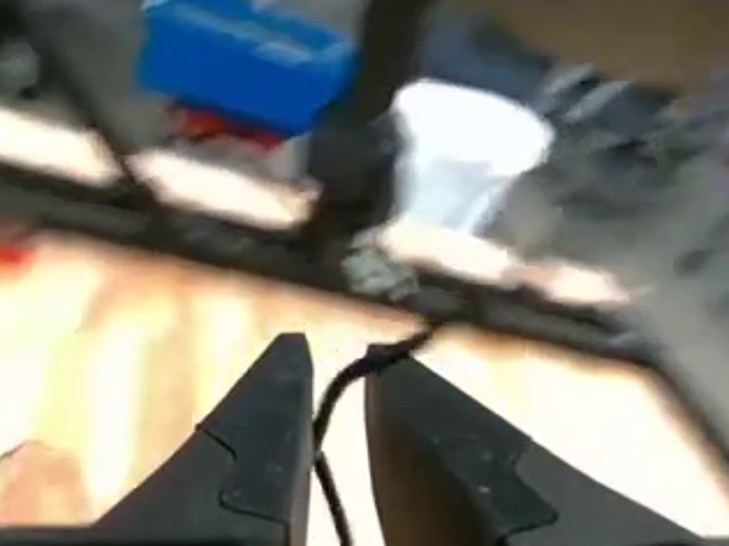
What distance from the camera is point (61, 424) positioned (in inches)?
16.83

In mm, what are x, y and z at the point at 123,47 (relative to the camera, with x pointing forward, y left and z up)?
(2886, 971, 908)

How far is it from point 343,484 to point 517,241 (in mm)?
2568

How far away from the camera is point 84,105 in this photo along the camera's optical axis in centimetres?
51.9

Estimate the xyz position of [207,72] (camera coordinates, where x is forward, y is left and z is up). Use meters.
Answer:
(1.915, 0.416, 0.526)

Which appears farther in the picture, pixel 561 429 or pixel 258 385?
pixel 561 429

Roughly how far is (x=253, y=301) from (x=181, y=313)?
69 mm

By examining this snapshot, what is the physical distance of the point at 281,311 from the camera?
61.7 centimetres

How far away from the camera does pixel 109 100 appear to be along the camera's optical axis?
97.73 inches

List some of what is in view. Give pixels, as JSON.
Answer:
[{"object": "cord", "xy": [341, 519]}]

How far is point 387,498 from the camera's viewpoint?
0.301 ft

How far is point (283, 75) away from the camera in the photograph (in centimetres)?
193.9

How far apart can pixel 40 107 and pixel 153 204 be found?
6.327 ft

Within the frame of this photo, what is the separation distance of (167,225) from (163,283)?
0.160 ft

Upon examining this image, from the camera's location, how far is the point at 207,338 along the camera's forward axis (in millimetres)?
547

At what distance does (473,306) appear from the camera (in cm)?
72.3

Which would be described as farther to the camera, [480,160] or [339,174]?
[480,160]
